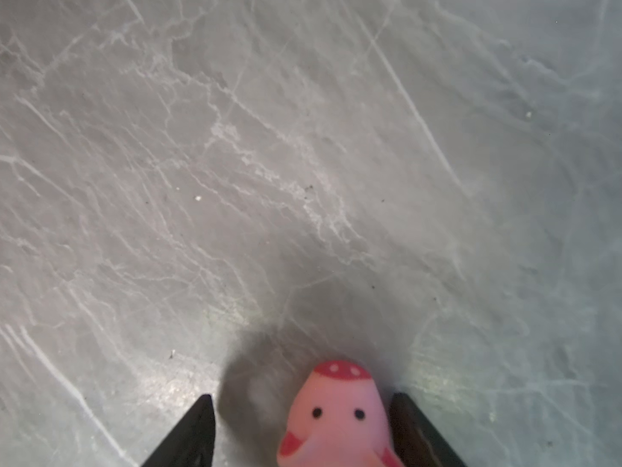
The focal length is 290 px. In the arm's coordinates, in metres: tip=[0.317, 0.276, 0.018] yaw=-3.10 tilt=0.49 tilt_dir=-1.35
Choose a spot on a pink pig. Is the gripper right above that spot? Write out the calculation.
Pink pig: at (338, 439)
Going straight down, the gripper lands at: (298, 408)
Error right in the image ≈ 0.013 m
Error up in the image ≈ 0.000 m
Image right, in the arm's axes = (cos(yaw), sin(yaw)) = (cos(-3.10), sin(-3.10)) = (-0.999, -0.042)
Image up, in the arm's axes = (-sin(yaw), cos(yaw)) = (0.042, -0.999)
Move = error right · image right + error up · image up = 0.013 · (-0.999, -0.042) + 0.000 · (0.042, -0.999) = (-0.013, -0.001) m
Target = tip + move = (0.317, 0.276) + (-0.013, -0.001) = (0.304, 0.275) m
Length of the move = √((-0.013)² + (-0.001)²) = 0.013 m
Lined up (within 0.02 m)? 0.013 < 0.02, so yes
